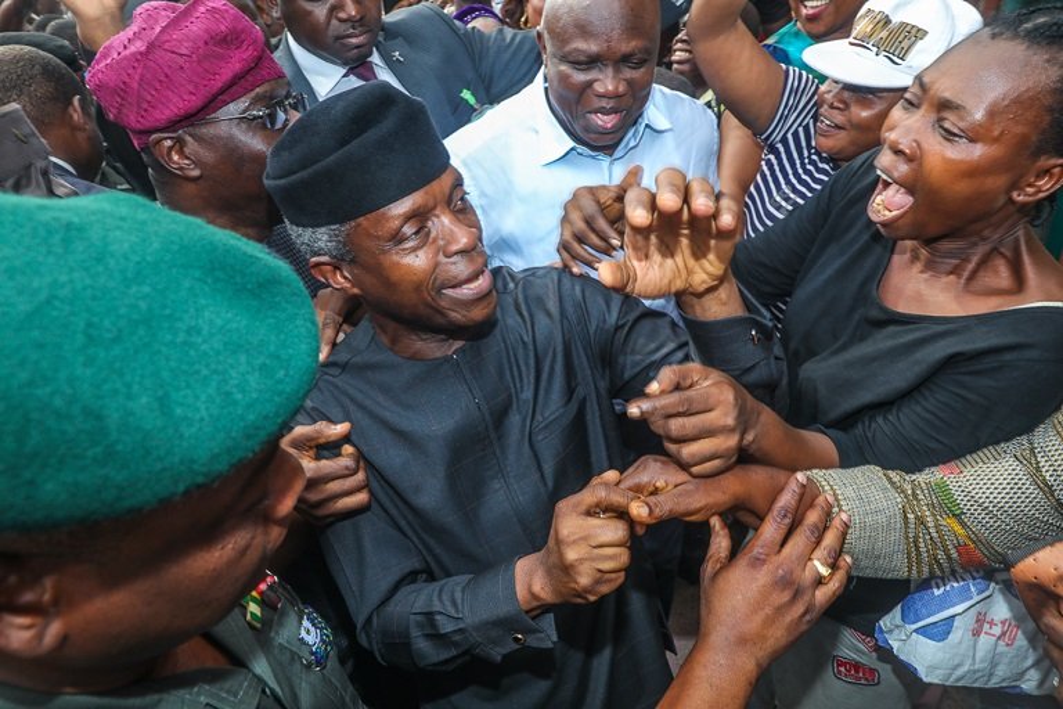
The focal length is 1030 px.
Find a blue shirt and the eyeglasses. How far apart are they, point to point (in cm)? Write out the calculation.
Blue shirt: pixel (555, 164), depth ≈ 160.1 cm
Eyeglasses: pixel (266, 112), depth ≈ 153.5 cm
Difference in the image plane ≈ 43.8 cm
Depth difference = 160.1 − 153.5 = 6.6 cm
Distance = √(difference in the image plane² + depth difference²) = √(43.8² + 6.6²) = 44.3 cm
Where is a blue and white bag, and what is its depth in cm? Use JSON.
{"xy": [968, 634], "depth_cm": 122.2}
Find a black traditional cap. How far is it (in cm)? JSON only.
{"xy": [355, 157], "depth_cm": 109.3}
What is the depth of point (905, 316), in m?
1.186
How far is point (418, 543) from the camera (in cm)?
116.2
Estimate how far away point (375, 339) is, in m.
1.208
